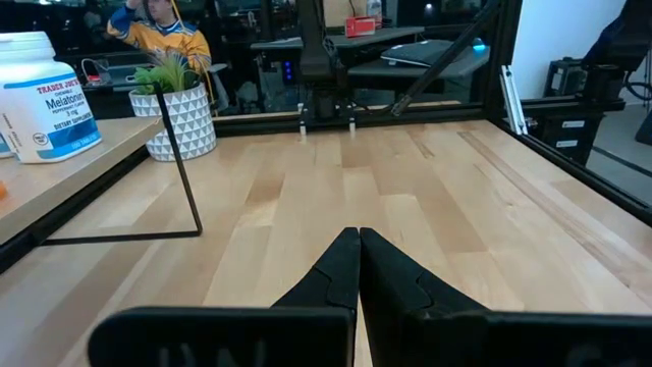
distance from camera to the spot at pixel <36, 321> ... 11.7 inches
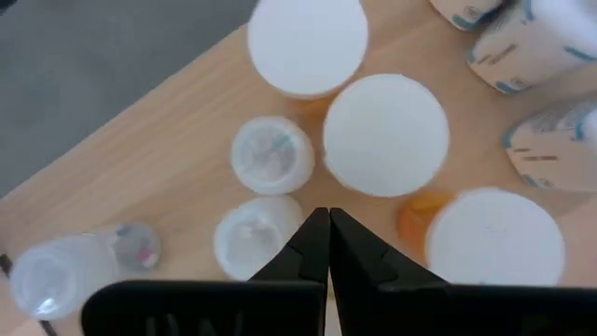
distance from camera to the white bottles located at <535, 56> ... 5.1 inches
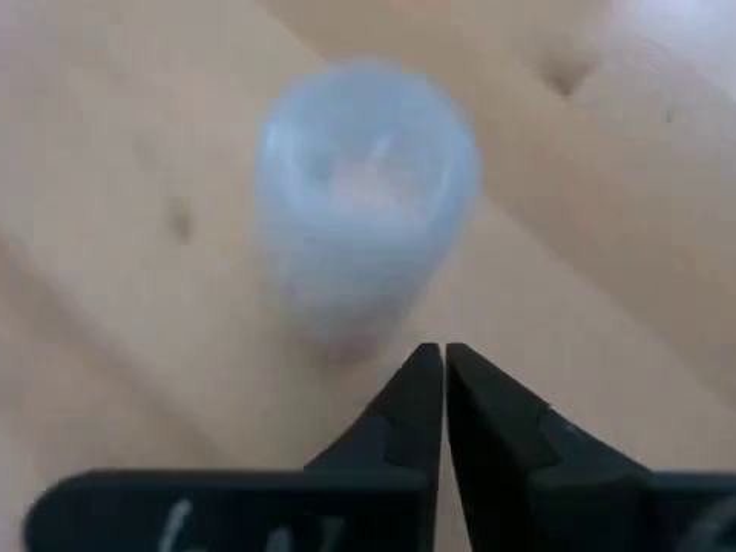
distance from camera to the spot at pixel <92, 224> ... 5.0 inches
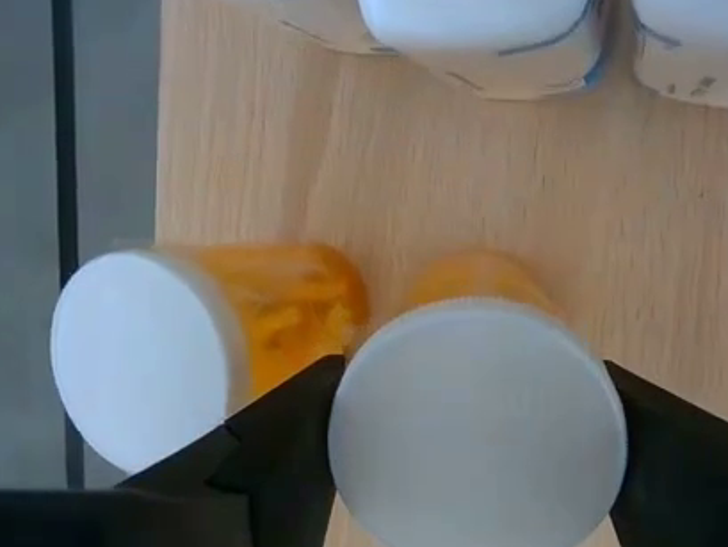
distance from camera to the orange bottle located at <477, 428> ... 3.2 inches
